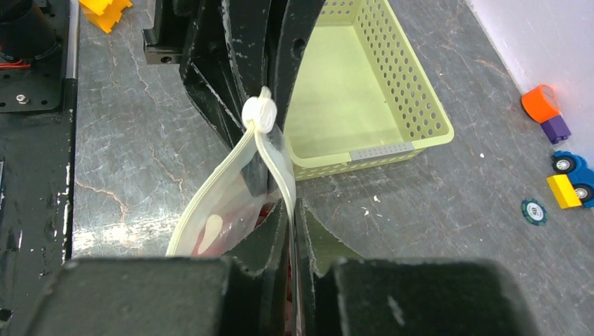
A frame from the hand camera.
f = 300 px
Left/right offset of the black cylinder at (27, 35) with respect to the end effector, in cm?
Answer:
30.2 cm to the left
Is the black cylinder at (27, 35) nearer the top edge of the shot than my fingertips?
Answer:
Yes
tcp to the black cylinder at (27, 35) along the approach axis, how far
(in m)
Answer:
Approx. 0.251 m
